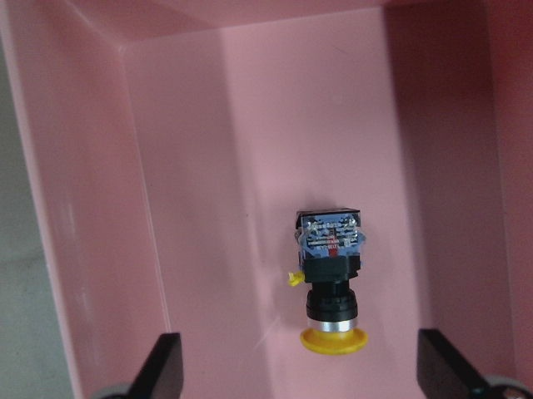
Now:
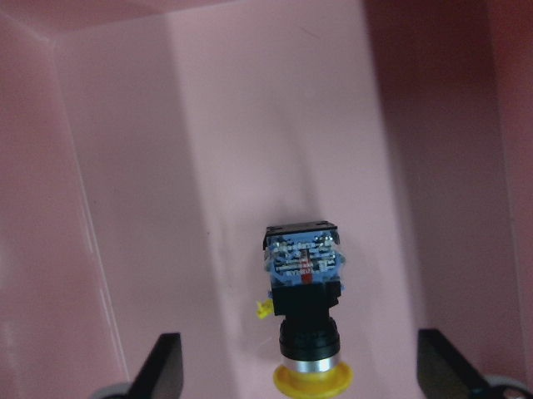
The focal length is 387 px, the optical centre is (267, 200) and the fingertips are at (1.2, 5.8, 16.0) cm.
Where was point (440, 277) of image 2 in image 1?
[442, 260]
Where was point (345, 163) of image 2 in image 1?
[365, 158]
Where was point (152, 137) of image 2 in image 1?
[204, 133]
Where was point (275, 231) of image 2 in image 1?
[307, 213]
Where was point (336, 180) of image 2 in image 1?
[358, 173]
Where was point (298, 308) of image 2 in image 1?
[324, 278]
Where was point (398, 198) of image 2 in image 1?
[409, 190]
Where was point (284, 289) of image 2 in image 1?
[314, 261]
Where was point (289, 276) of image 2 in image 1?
[318, 250]
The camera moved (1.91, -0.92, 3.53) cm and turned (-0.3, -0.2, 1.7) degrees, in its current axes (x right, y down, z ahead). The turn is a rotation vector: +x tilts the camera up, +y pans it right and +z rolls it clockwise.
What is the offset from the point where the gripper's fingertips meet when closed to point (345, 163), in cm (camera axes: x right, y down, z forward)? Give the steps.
Match in image 1: (365, 158)
Lens distortion: small
With the camera's turn undone = (365, 158) rotated by (0.3, 0.2, -1.7) degrees = (365, 153)
Parallax in x = 365 - 345 = 20 px
Pixels from centre = 365 - 267 = 98 px
Depth = (focal length · move right - pixels from centre · move ahead) / parallax = (387 · 1.91 - 98 · 3.53) / 20 = (739.17 - 345.94) / 20 = 393.23 / 20 = 19.7 cm
Right of the camera = (x - centre x) · depth / focal length = (345 - 267) · 19.7 / 387 = 4.0 cm
Down from the camera = (y - centre y) · depth / focal length = (163 - 200) · 19.7 / 387 = -1.9 cm
From the fingertips = (right, down, depth) - fingertips = (4.0, -1.9, 19.7) - (1.2, 5.8, 16.0) = (2.8, -7.7, 3.7) cm
Between the fingers? no
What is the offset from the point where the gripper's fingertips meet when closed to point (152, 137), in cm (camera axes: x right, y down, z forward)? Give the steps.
Match in image 1: (204, 133)
Lens distortion: small
With the camera's turn undone = (204, 133) rotated by (0.3, 0.2, -1.7) degrees = (203, 133)
Parallax in x = 203 - 152 = 51 px
Pixels from centre = 203 - 267 = -64 px
Depth = (focal length · move right - pixels from centre · move ahead) / parallax = (387 · 1.91 - (-64) · 3.53) / 51 = (739.17 - (-225.92)) / 51 = 965.09 / 51 = 18.9 cm
Right of the camera = (x - centre x) · depth / focal length = (152 - 267) · 18.9 / 387 = -5.6 cm
Down from the camera = (y - centre y) · depth / focal length = (137 - 200) · 18.9 / 387 = -3.1 cm
From the fingertips = (right, down, depth) - fingertips = (-5.6, -3.1, 18.9) - (1.2, 5.8, 16.0) = (-6.8, -8.9, 2.9) cm
Between the fingers? no
